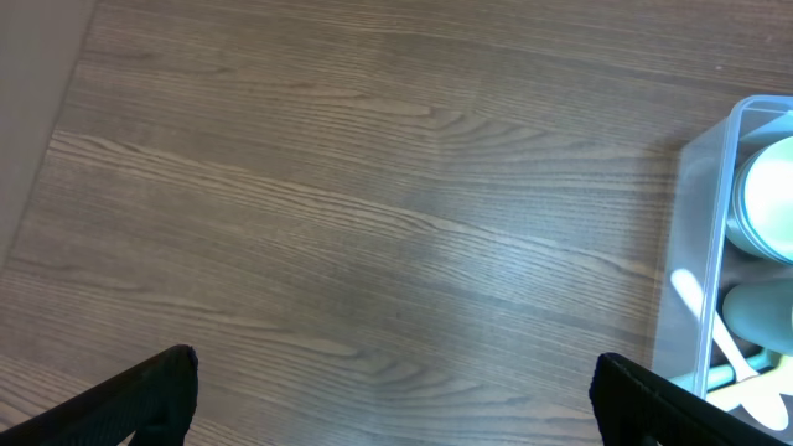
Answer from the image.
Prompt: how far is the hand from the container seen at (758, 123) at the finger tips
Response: 438mm from the fingertips.

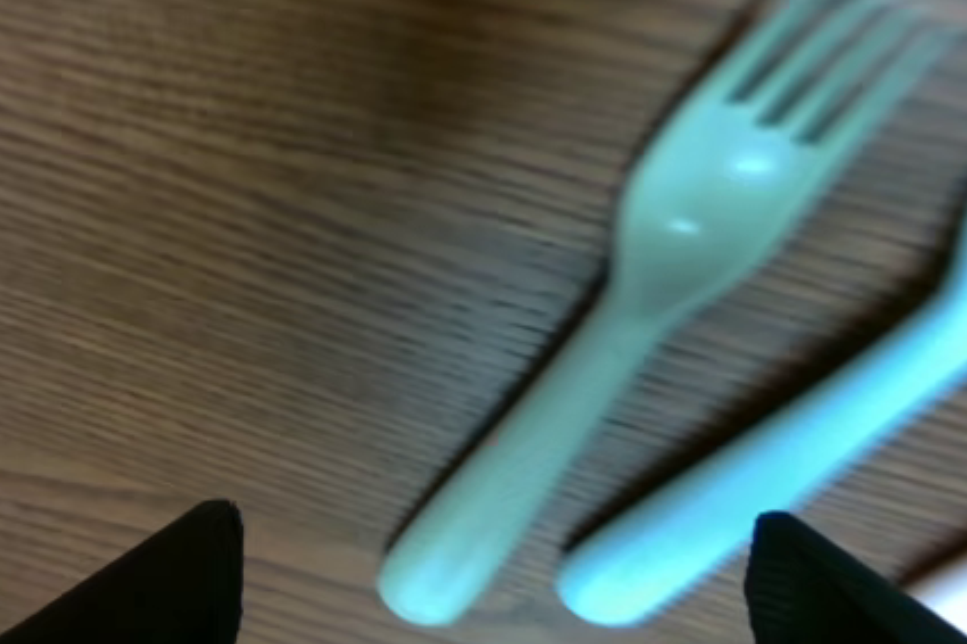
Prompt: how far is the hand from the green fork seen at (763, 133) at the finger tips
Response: 71mm from the fingertips.

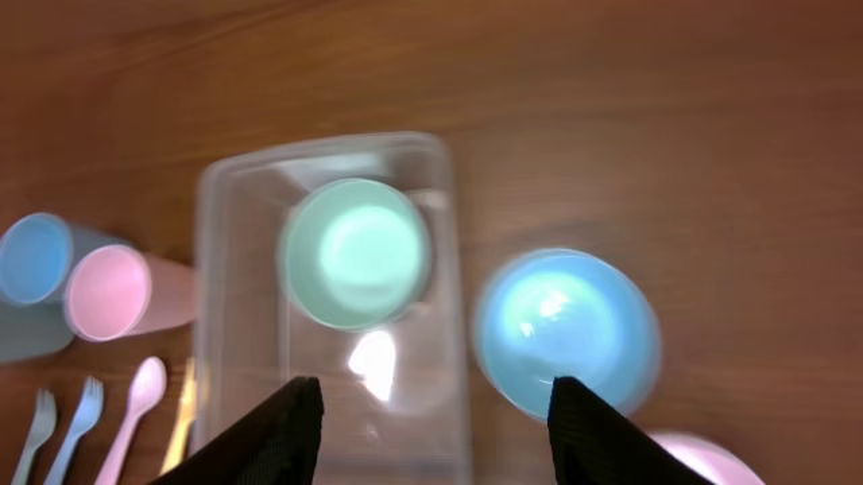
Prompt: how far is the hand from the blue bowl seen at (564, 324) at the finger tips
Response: 278mm from the fingertips.

